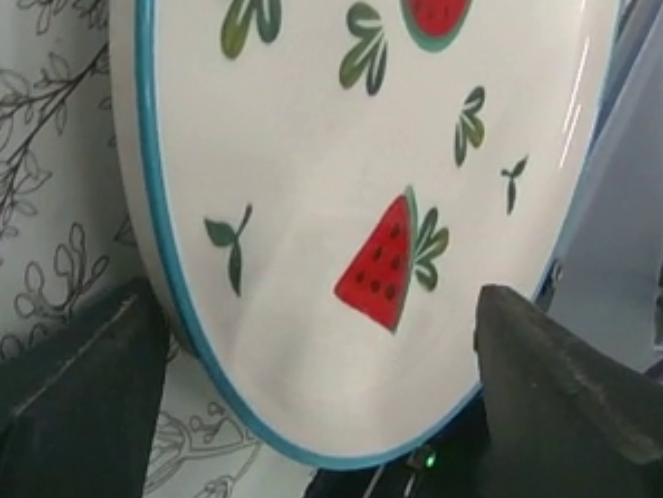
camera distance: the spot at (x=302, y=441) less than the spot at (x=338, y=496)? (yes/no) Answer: yes
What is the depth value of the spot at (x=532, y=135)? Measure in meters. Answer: 0.264 meters from the camera.
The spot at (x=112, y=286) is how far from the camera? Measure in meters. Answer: Close to 0.145 meters.
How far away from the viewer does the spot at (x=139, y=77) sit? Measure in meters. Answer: About 0.115 meters.
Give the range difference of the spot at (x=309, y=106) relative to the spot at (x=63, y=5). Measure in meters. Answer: It's 0.044 meters deeper.
